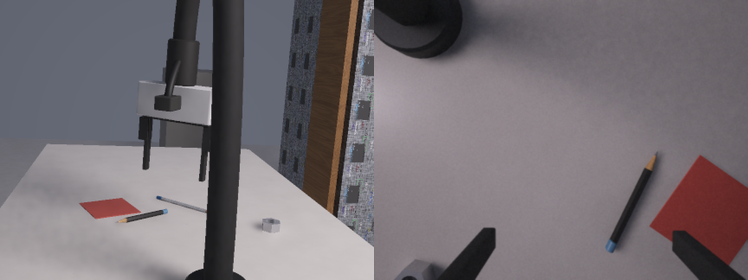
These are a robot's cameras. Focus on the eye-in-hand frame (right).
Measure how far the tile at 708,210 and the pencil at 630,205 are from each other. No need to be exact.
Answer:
9 cm
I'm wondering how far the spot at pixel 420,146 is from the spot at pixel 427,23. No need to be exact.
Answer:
13 cm
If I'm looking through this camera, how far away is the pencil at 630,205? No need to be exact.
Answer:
22 cm
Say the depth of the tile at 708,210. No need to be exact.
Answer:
23 cm
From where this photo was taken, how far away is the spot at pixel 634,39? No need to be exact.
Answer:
23 cm
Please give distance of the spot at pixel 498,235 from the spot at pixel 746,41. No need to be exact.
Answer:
35 cm
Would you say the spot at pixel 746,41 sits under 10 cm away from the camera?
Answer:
no
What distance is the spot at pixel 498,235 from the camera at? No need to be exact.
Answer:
23 cm
